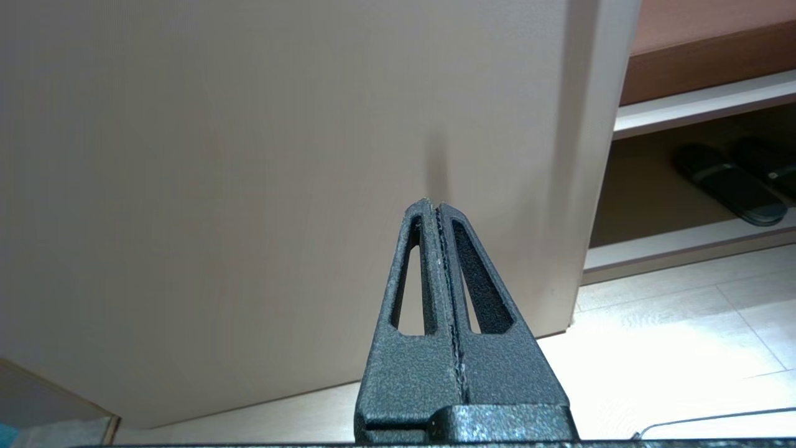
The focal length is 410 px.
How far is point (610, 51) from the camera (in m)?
0.422
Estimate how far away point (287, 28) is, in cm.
36.2
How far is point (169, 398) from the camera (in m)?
0.773
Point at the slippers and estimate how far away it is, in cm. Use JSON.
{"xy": [724, 183], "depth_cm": 89.4}
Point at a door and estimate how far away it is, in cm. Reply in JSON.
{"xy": [249, 155], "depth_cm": 44.2}
